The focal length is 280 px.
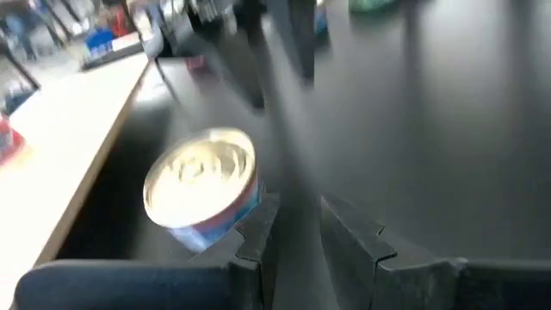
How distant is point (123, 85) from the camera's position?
0.373 metres

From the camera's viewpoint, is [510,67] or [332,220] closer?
[332,220]

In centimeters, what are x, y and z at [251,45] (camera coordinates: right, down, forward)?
(-4.2, -18.8, 46.3)

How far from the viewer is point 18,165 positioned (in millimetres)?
289

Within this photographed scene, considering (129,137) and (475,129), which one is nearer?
(475,129)

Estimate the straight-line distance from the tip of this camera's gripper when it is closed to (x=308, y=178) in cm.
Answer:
11.5

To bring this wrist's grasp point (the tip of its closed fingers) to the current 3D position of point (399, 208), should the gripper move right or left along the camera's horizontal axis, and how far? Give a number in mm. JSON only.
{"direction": "right", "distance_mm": 71}

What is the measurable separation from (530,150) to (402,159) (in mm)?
81

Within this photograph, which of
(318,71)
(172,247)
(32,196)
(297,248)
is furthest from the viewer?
(318,71)

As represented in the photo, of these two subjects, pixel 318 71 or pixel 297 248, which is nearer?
pixel 297 248

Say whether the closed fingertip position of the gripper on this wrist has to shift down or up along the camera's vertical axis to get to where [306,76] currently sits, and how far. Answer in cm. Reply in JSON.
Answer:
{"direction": "up", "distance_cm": 7.0}

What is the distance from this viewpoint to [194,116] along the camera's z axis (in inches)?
13.60

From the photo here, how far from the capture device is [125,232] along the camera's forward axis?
23.7cm

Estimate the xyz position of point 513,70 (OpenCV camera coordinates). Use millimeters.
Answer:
(213, -79, 249)

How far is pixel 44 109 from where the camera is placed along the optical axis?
387mm

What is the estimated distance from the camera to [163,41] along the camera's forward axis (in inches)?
8.46

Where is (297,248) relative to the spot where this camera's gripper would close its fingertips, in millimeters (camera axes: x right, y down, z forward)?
(3, 40, 74)

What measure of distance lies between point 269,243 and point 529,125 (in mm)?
235

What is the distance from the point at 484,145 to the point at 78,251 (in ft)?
1.096

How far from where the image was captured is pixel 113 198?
0.275 meters

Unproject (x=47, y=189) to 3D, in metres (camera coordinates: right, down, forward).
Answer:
(-0.200, 0.028, 0.241)

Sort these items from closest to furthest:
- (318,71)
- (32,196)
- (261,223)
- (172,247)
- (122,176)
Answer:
(261,223), (172,247), (32,196), (122,176), (318,71)

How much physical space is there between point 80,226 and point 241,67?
21.0 cm

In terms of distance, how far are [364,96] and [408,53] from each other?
91 millimetres

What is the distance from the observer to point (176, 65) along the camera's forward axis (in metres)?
0.487

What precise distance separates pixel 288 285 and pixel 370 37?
0.335 m

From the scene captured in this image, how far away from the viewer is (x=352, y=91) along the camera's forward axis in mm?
292
